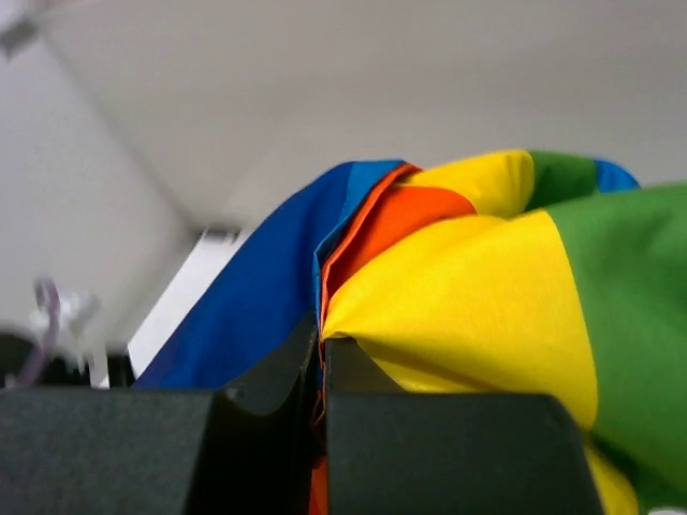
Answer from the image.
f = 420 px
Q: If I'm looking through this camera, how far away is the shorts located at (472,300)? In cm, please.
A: 12
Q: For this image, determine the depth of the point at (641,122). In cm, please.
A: 48
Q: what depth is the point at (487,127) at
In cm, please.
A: 57
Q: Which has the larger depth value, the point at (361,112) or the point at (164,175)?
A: point at (164,175)
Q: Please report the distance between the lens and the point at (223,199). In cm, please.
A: 99
